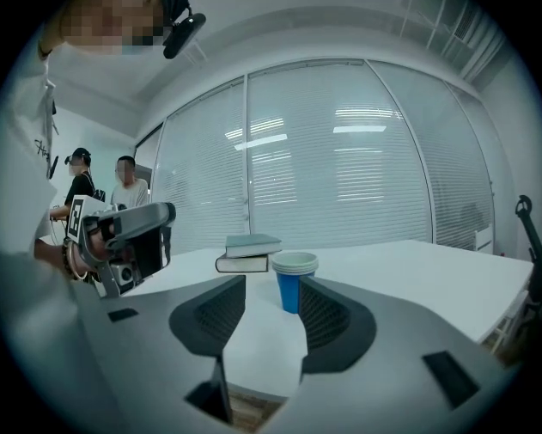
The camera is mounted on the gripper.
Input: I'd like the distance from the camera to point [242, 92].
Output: I'd say 0.811m.
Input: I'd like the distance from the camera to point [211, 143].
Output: I'd say 0.859m.
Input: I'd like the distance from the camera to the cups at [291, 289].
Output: I'd say 0.185m.
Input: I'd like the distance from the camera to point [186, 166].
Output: I'd say 0.922m.
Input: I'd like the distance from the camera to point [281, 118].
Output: I'd say 0.718m.
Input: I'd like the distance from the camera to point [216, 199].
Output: I'd say 0.829m.
